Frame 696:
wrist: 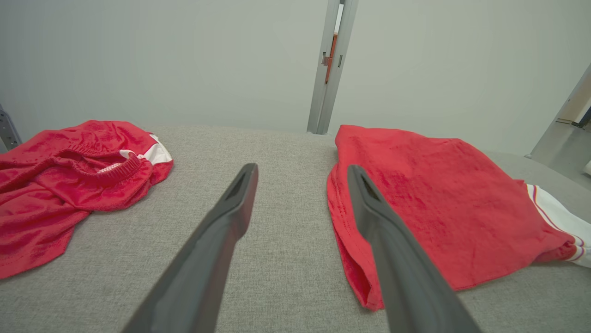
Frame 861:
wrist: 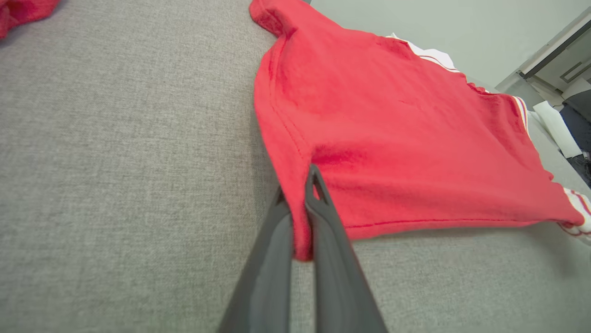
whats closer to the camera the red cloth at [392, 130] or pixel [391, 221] pixel [391, 221]
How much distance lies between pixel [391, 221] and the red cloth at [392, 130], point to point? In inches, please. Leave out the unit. 3.7
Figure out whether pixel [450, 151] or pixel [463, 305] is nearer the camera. pixel [463, 305]
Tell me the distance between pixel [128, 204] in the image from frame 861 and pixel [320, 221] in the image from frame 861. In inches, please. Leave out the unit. 3.7
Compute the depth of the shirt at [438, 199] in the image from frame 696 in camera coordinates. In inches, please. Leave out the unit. 10.1
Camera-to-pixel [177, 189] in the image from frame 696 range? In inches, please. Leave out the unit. 10.7
